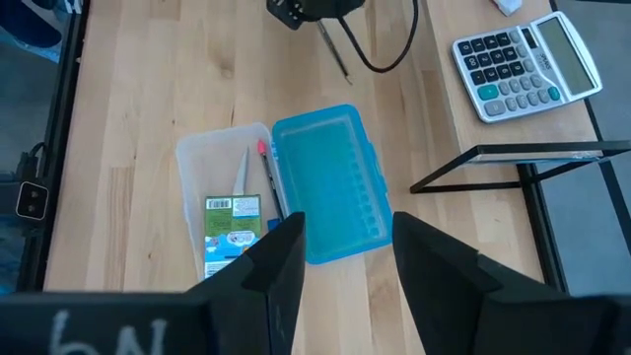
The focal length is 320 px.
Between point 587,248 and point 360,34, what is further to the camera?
point 587,248

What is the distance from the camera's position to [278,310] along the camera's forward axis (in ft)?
0.242

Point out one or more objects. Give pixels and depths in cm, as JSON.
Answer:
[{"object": "thin red stick", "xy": [268, 182], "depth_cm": 47.5}, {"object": "crayon box", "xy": [229, 235], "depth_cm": 40.9}, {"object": "pencil", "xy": [332, 47], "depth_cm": 56.3}]

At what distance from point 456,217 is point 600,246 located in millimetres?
1526

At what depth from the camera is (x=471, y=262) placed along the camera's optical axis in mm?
69

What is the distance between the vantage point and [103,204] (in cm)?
43.7

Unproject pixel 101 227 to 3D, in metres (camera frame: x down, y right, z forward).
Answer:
(0.067, -0.290, 0.428)

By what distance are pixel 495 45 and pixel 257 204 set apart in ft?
1.203

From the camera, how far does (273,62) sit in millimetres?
540

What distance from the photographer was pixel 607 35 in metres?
1.792

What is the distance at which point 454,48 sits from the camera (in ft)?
1.312

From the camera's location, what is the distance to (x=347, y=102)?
1.765 ft

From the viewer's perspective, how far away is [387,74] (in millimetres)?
566

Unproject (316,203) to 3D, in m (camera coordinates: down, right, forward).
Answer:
(0.037, 0.005, 0.474)

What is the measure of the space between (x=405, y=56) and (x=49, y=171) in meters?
0.596

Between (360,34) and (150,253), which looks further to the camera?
(360,34)

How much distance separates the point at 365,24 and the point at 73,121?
0.512m

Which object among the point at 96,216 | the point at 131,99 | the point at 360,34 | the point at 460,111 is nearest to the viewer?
the point at 460,111
